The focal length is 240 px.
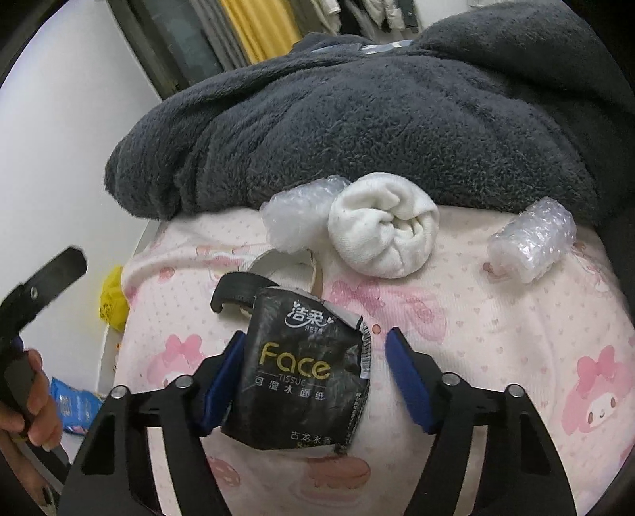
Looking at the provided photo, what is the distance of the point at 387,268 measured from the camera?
0.123 m

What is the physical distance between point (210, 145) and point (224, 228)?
0.283 ft

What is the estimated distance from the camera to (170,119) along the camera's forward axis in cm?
18.1

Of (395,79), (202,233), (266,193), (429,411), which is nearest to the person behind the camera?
(429,411)

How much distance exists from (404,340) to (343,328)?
28 mm

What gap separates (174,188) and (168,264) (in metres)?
0.091

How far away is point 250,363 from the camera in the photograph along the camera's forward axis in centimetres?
9.0

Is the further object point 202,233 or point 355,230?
point 202,233

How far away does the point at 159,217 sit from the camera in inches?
10.28

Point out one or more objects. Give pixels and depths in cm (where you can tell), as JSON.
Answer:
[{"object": "bubble wrap", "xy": [531, 244]}, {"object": "tissue pack", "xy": [306, 373], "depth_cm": 9.0}]

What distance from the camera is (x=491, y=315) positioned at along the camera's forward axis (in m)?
0.100

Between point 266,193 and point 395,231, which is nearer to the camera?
point 395,231

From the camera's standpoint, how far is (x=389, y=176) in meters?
0.120

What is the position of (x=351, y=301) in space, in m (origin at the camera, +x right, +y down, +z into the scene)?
(0.019, 0.018, 0.133)

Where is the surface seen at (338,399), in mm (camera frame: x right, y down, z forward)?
(9, 52, 89)

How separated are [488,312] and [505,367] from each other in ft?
0.103

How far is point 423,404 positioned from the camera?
67mm

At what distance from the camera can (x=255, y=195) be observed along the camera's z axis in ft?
0.681
